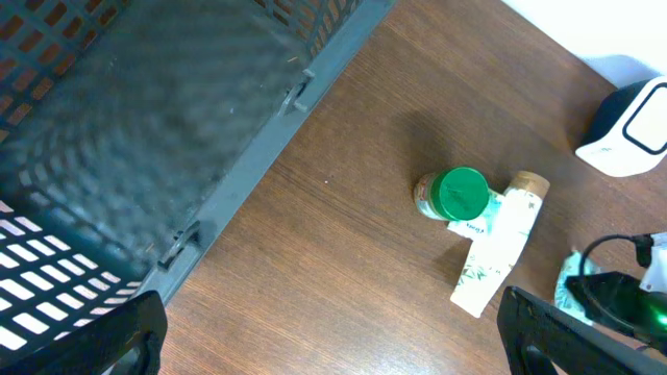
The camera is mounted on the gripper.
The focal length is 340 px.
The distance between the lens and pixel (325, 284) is 45.8 cm.
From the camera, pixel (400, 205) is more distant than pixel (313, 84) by 28.8 cm.
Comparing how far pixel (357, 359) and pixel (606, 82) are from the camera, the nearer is pixel (357, 359).
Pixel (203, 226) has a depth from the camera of 18.5 cm.
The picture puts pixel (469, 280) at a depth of 45.8 cm.
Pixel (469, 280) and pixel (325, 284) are 19.5 cm apart.
